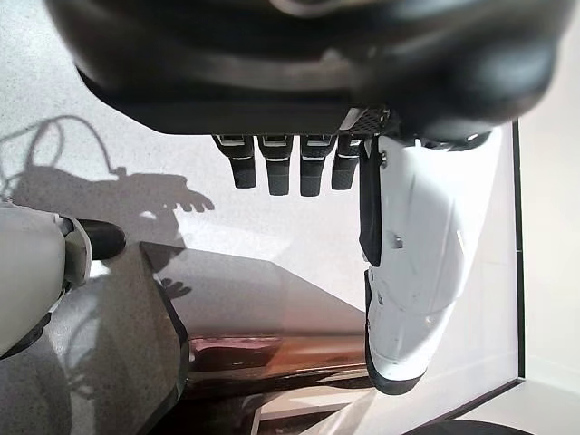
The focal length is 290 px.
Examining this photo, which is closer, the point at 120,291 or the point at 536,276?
the point at 120,291

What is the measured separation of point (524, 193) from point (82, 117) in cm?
187.3

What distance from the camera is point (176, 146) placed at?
1.862 feet

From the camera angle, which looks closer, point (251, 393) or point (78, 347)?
point (251, 393)

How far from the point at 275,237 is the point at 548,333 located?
153.8 centimetres

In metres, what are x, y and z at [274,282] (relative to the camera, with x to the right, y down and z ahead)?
(-0.037, 0.108, 0.460)

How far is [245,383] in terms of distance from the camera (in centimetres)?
22.1

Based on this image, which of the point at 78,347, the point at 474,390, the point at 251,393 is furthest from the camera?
the point at 474,390

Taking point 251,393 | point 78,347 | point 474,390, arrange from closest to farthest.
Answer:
1. point 251,393
2. point 78,347
3. point 474,390

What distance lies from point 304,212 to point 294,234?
0.062m

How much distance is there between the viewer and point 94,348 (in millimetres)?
472

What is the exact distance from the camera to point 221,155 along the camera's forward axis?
2.036 ft

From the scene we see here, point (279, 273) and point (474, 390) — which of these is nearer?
point (279, 273)

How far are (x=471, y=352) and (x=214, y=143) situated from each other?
1.291 m

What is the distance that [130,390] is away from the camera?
0.496 meters

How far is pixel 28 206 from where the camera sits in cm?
44.0

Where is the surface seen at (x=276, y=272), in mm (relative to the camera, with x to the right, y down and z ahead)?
(-40, 111, 551)

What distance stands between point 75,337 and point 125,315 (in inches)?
2.80

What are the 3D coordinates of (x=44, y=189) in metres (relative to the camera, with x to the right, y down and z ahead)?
(-0.389, -0.036, 0.452)

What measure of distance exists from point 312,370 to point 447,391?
3.633ft

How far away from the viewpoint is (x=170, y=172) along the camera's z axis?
0.559m

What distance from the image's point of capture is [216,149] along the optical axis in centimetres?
61.4

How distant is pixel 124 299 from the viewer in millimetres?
502
